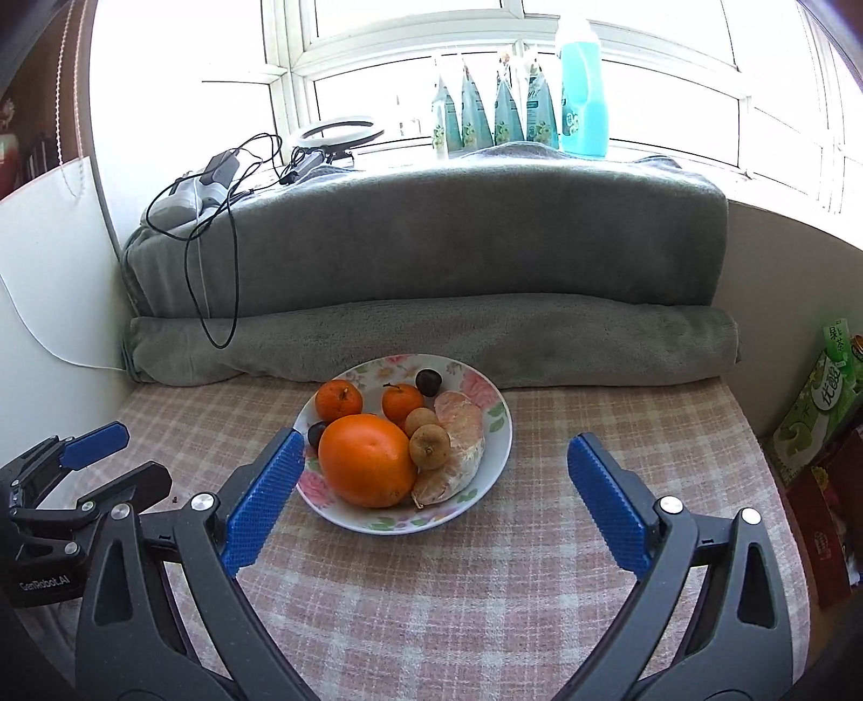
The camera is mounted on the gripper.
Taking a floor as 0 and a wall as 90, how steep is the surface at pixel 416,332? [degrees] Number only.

63

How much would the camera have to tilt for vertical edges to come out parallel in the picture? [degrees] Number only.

38

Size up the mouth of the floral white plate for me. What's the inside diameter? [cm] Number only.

17

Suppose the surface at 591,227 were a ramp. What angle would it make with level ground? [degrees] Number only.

87

